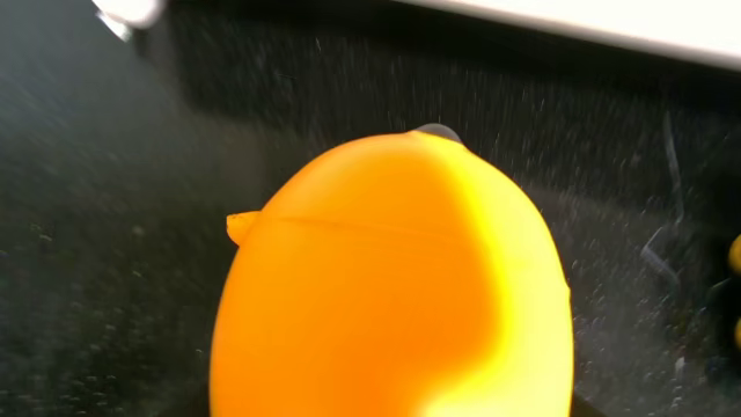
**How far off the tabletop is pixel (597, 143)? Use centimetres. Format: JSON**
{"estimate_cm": 0.0}

